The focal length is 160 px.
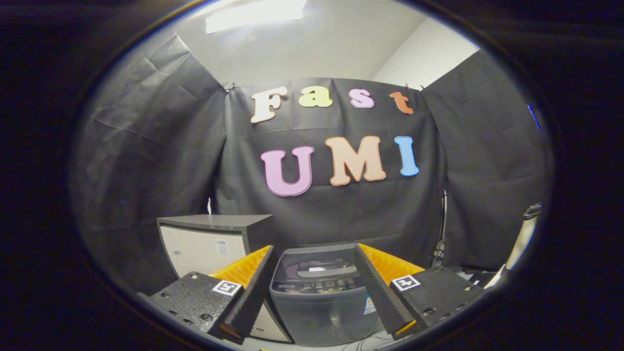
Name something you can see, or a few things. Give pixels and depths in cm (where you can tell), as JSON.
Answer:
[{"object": "grey cabinet", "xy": [214, 239], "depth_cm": 34.7}, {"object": "washer", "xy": [319, 297]}, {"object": "ceiling light", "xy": [253, 14]}]

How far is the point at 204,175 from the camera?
0.776m

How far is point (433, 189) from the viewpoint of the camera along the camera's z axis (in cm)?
98.2

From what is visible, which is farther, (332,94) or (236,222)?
(332,94)

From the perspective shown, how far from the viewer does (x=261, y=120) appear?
0.999 m

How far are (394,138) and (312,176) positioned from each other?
0.659 m

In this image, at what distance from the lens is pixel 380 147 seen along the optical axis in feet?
3.226

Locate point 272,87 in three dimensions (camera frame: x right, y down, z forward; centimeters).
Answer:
(-35.2, -89.3, 106.2)

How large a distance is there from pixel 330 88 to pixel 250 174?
3.176 feet

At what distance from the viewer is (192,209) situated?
0.665 m

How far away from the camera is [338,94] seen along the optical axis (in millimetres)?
1048

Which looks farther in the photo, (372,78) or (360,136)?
(372,78)

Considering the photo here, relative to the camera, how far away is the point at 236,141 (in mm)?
977

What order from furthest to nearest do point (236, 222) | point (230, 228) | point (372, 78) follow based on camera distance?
point (372, 78) → point (236, 222) → point (230, 228)

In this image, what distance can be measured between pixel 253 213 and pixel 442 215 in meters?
1.434

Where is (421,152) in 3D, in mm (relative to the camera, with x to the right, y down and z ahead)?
(807, -259, 1005)

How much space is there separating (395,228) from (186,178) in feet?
4.235

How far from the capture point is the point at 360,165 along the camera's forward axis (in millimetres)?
943
